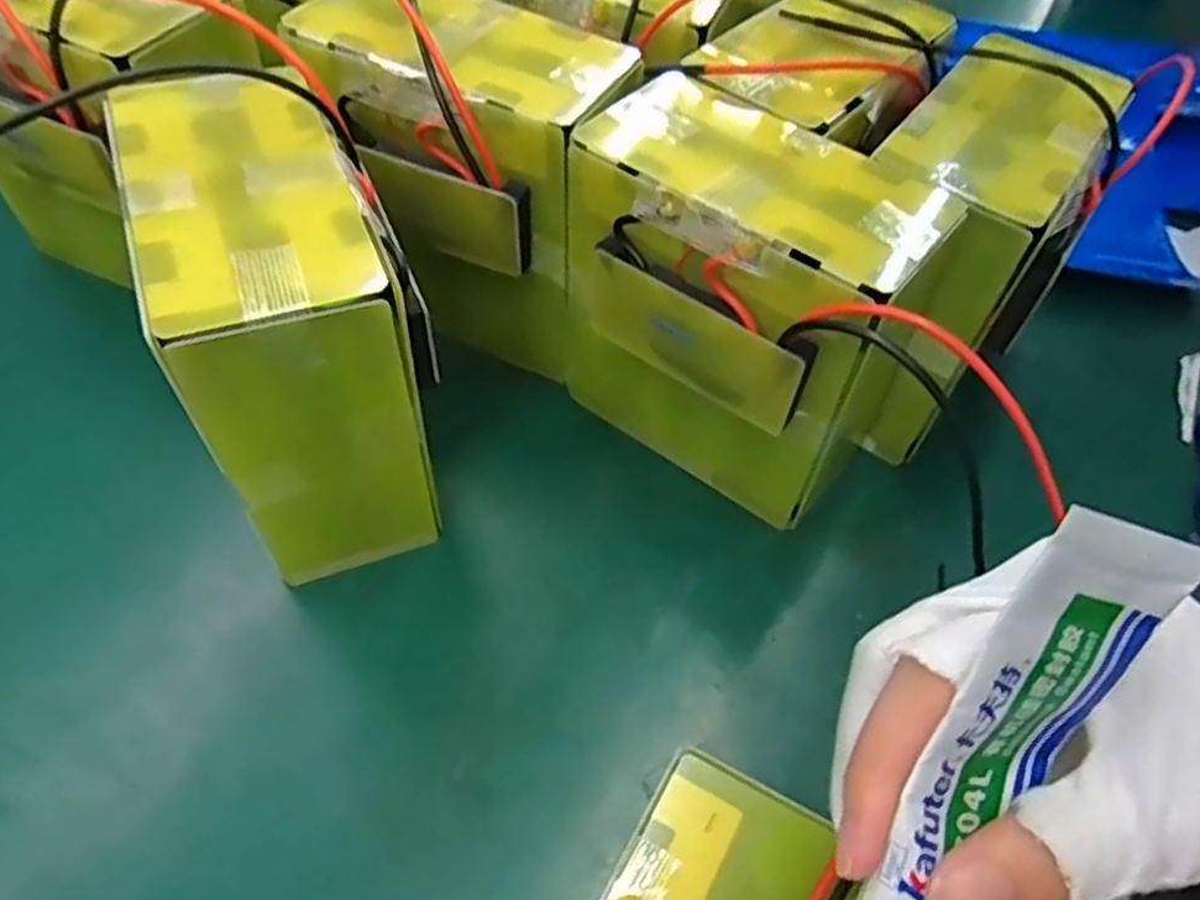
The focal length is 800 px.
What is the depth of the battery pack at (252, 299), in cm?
33.1
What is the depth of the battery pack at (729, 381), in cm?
35.9
